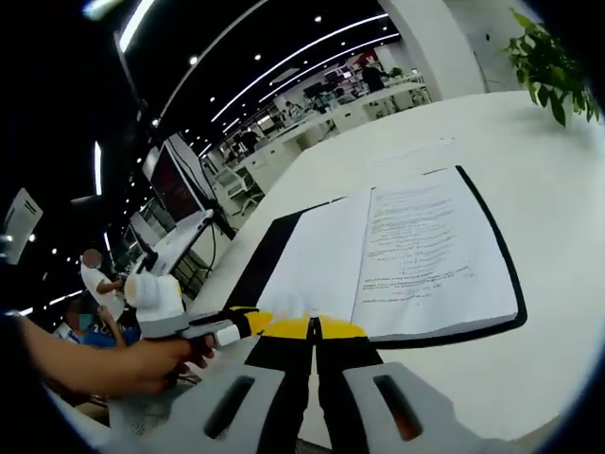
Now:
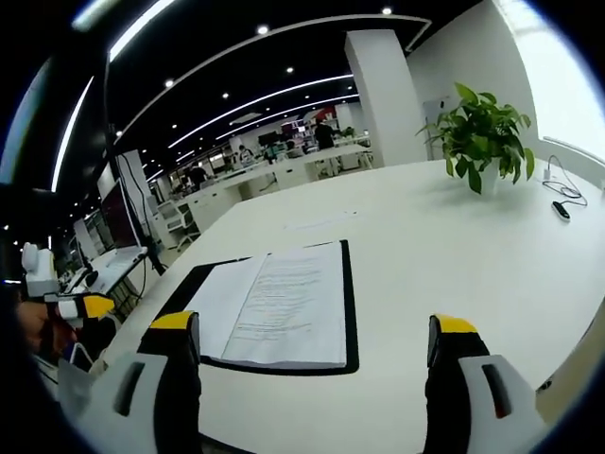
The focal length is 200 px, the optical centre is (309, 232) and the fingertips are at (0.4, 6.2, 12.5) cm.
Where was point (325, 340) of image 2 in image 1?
[496, 284]
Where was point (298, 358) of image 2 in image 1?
[469, 316]
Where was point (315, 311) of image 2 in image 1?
[467, 249]
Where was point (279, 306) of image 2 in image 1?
[416, 249]
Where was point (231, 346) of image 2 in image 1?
[361, 316]
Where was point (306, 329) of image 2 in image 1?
[466, 274]
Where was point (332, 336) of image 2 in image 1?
[500, 278]
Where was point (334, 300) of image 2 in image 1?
[483, 232]
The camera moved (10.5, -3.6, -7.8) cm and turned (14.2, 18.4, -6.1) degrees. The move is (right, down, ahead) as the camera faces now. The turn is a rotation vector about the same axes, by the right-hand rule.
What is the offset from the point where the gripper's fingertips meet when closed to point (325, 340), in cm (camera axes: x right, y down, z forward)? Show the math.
Match in image 1: (496, 284)
Lens distortion: too large to triangulate
Estimated depth ≈ 23.5 cm
Right of the camera ≈ 2.1 cm
Down from the camera ≈ 14.1 cm
From the fingertips = (right, down, depth) - fingertips = (2.1, 14.1, 23.5) - (0.4, 6.2, 12.5) = (1.7, 7.9, 11.0) cm
Would the fingertips close on that exact spot? no
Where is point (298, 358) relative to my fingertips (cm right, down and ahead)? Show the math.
Match in image 1: (469, 316)
Lens distortion: too large to triangulate
Estimated depth ≈ 21.7 cm
Right of the camera ≈ -1.4 cm
Down from the camera ≈ 16.0 cm
From the fingertips = (right, down, depth) - fingertips = (-1.4, 16.0, 21.7) - (0.4, 6.2, 12.5) = (-1.8, 9.8, 9.2) cm
Would the fingertips close on that exact spot? no
